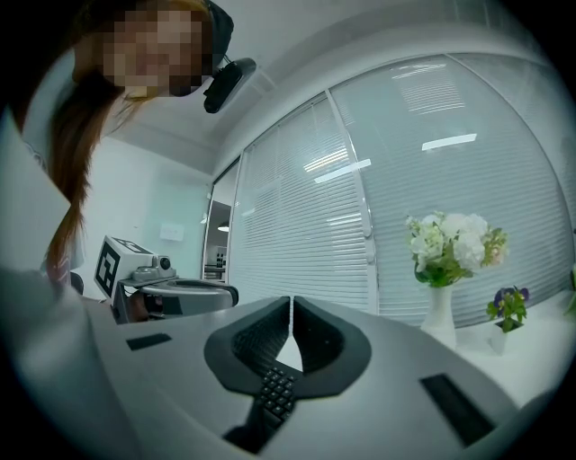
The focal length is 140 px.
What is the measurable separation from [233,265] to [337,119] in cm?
134.4

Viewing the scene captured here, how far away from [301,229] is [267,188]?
481 millimetres

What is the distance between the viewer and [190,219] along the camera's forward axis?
5.639 feet

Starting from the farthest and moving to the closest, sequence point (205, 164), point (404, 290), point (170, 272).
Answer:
point (205, 164) → point (404, 290) → point (170, 272)

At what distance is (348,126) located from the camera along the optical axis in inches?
25.98

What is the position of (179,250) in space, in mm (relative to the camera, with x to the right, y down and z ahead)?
(-1488, 290, 1555)

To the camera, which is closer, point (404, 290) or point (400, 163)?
point (404, 290)

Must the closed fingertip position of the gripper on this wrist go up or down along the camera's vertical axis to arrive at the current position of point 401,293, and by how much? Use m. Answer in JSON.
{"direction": "down", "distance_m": 0.179}

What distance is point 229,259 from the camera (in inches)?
45.62

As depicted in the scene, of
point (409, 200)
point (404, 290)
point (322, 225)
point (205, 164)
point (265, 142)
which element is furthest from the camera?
point (205, 164)

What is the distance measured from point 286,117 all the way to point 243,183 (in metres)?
0.78

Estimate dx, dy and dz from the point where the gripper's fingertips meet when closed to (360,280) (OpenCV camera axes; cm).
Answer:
(29.3, 15.3, 37.6)

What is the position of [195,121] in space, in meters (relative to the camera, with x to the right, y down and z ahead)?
(-1.775, -2.064, 1.886)

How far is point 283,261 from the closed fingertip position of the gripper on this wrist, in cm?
66.0

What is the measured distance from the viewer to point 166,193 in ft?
4.94

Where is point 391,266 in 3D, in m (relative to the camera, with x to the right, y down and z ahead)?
(0.382, 0.139, 0.426)

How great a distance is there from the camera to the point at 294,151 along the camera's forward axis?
0.91 m

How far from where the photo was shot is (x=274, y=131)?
46.29 inches

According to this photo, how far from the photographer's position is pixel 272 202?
3.074ft

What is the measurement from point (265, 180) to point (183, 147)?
1989 mm

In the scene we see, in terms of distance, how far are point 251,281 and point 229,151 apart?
187.4 centimetres

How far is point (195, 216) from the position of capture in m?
1.78

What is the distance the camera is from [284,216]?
0.83 metres

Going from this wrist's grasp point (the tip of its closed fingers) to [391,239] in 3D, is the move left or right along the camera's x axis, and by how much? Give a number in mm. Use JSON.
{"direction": "right", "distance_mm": 398}

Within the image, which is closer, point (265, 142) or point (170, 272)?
point (170, 272)

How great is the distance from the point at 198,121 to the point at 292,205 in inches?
111.62

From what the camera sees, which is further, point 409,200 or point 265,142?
point 265,142
